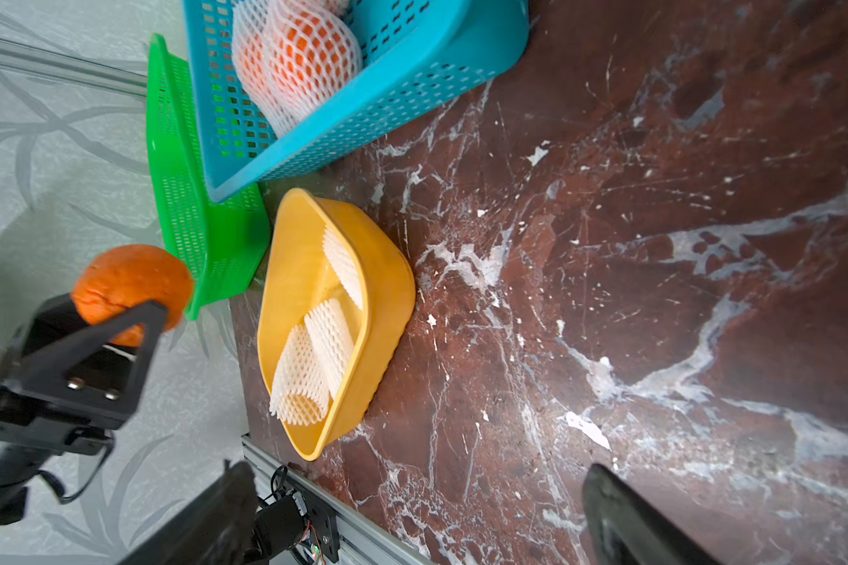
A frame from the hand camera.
Compute the depth of the orange seen at [135, 273] in camera coordinates. Reply in plain English.
Roughly 22.6 centimetres.
Which is nearer the gripper: the green basket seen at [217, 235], or the yellow tray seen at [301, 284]? Reply in plain English.
The yellow tray is nearest.
On which side, left or right, of the fingers is the orange seen at [135, 273]? Reply in plain English.
Left, I think.
